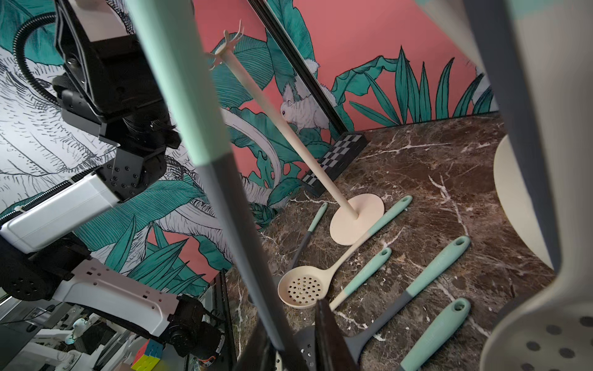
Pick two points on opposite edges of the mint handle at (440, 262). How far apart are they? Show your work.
Physical size ≈ 11.3 cm
Edges: (409, 294), (467, 236)
Size in the image = √((467 − 409)² + (294 − 236)²) = 82 px
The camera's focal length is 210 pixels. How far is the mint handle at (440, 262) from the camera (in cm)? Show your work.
Distance = focal length × physical size ÷ size in the image = 210 × 11.3 ÷ 82 = 28.9 cm
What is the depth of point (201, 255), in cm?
76.9
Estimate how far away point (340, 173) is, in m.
0.673
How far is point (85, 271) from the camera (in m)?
0.380
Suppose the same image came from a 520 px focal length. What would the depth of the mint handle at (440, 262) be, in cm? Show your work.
Distance = focal length × physical size ÷ size in the image = 520 × 11.3 ÷ 82 = 71.7 cm
